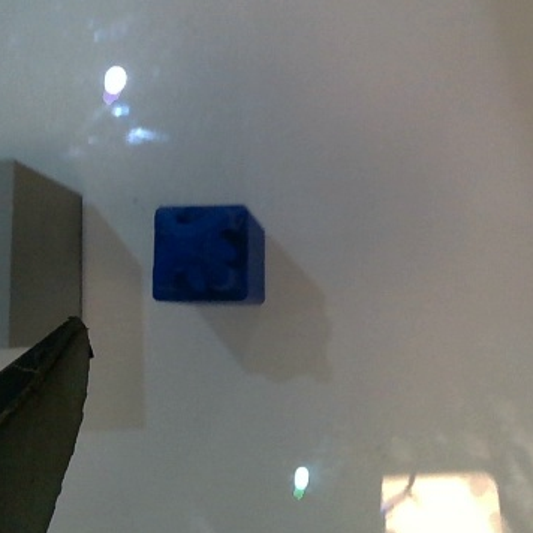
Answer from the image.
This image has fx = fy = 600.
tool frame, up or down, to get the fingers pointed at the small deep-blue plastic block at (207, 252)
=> down
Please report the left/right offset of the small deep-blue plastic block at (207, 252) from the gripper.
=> 4.5 cm to the left
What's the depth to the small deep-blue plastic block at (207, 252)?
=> 27.8 cm
